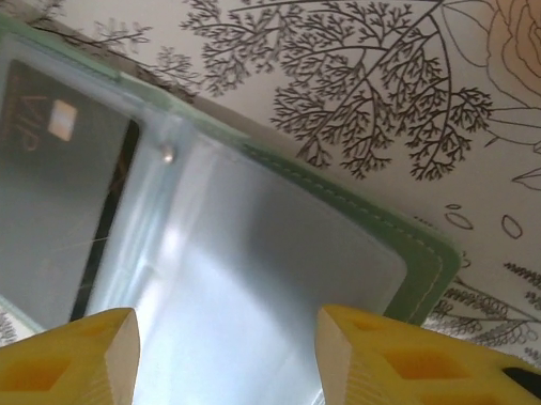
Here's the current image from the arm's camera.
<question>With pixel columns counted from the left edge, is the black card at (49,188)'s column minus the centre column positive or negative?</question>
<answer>negative</answer>
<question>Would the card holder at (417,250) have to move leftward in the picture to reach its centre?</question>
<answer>yes</answer>
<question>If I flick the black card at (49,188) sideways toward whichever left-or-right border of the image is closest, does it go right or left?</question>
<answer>left</answer>
